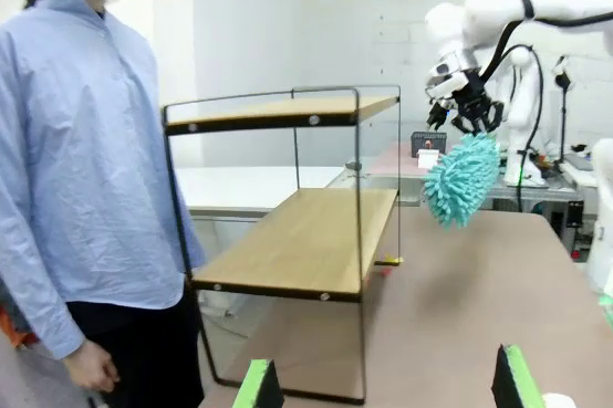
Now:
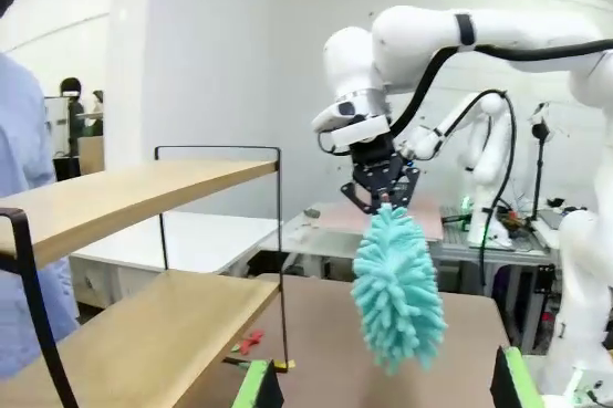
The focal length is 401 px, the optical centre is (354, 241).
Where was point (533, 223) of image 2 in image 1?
[561, 166]
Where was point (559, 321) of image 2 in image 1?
[598, 226]
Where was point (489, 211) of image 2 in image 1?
[523, 153]
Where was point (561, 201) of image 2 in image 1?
[583, 147]
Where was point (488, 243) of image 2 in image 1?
[524, 182]
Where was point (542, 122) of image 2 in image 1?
[564, 73]
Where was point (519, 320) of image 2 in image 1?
hidden
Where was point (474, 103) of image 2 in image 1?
[504, 56]
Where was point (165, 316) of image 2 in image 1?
[325, 211]
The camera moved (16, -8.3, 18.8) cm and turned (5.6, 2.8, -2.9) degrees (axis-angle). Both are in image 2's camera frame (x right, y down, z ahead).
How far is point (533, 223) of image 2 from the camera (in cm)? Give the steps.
Match in image 1: (561, 166)
Lens distortion: too large to triangulate
Depth by eye ≈ 208.6 cm
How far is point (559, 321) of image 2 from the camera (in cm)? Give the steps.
Match in image 1: (598, 226)
Lens distortion: too large to triangulate
Depth by eye ≈ 75.2 cm
